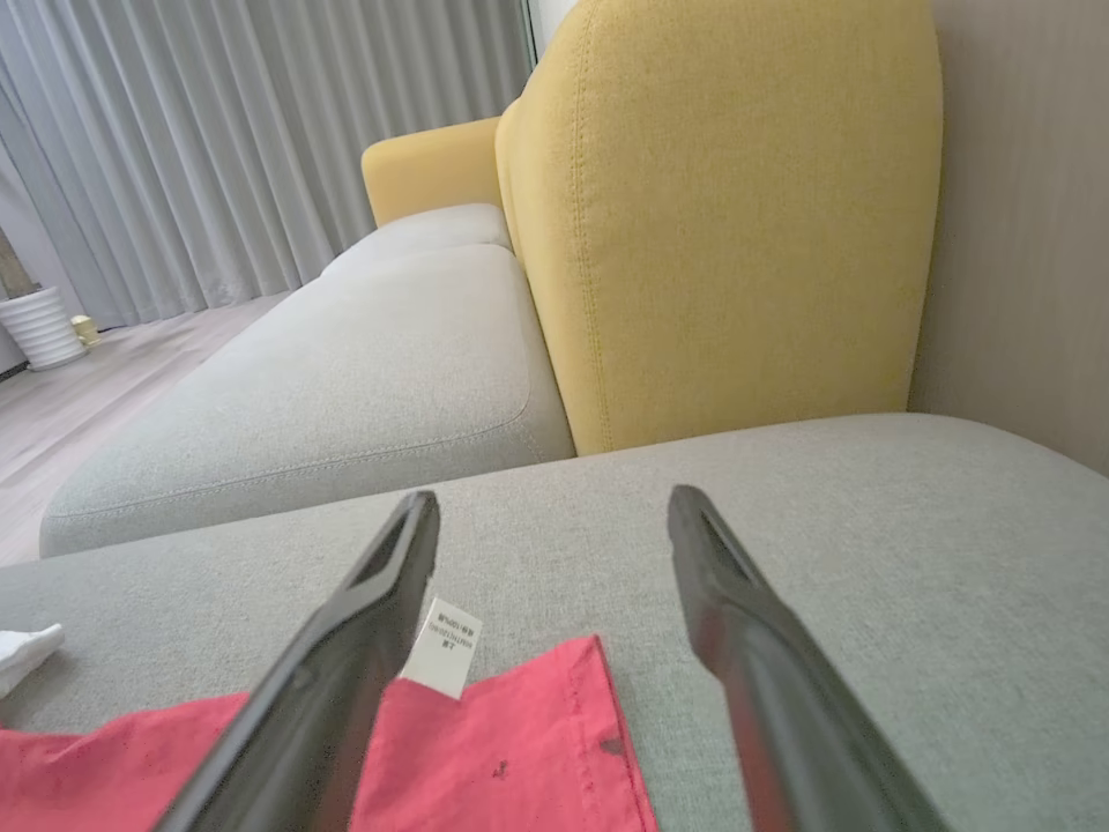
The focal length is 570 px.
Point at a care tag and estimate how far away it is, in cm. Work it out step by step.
Position in the image: (445, 647)
Edges: (430, 686), (461, 610)
Size in pixels = sqrt((461 - 430)^2 + (686 - 610)^2) = 82 px
Physical size ≈ 3.0 cm
Distance from the camera = focal length * physical size / size in pixels = 570 * 3.0 / 82 = 20.9 cm
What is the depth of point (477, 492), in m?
0.38
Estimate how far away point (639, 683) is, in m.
0.21
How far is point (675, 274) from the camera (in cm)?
43.0
